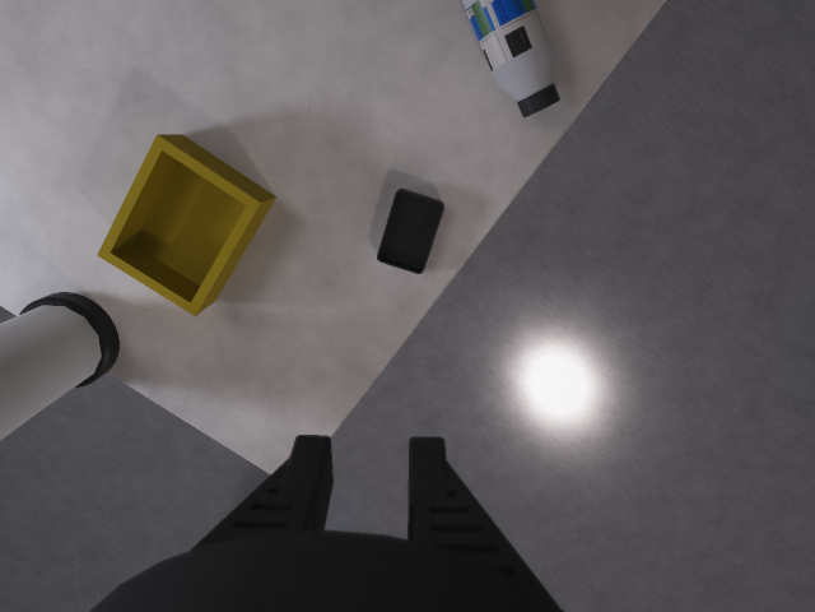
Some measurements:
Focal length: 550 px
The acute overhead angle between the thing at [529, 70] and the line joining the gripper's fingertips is 63 deg.
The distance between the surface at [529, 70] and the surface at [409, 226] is 15.5cm.
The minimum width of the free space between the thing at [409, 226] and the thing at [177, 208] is 9.8cm.
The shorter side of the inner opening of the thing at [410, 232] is 3.9cm.
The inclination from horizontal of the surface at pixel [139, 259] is 90 deg.
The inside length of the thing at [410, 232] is 6.1cm.
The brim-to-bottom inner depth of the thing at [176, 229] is 3.6cm.
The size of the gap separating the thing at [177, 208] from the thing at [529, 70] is 20.3cm.
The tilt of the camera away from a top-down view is 17 deg.
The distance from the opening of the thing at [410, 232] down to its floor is 1.2cm.
